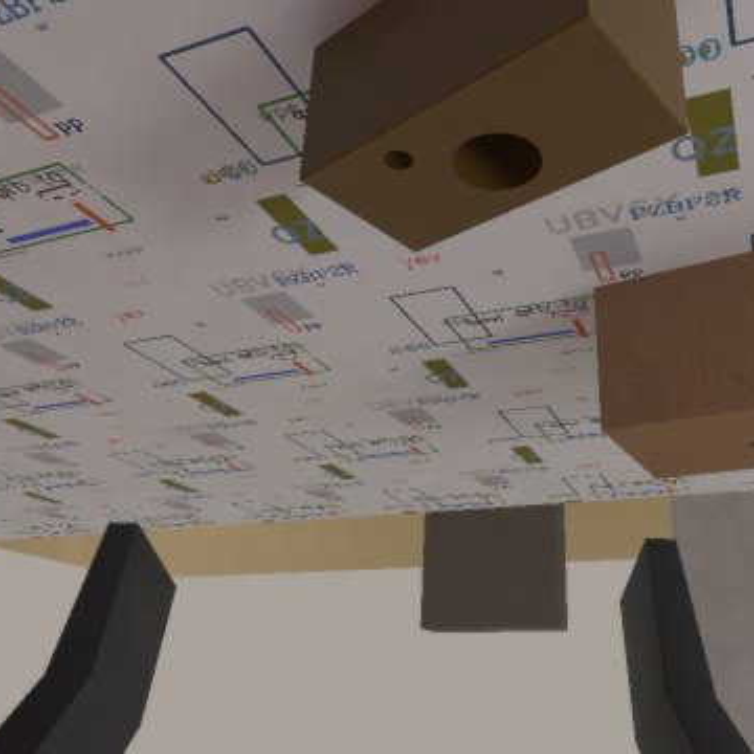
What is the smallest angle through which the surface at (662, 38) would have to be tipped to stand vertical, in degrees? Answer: 0
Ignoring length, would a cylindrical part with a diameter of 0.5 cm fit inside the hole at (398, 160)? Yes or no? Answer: Yes.
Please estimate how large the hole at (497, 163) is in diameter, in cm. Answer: 2.2
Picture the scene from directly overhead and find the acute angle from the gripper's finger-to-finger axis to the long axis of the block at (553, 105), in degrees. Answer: 40
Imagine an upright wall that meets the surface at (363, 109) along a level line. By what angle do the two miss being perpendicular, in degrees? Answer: 90
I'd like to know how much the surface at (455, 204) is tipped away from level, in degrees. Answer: 0
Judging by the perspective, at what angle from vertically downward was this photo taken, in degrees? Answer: 67
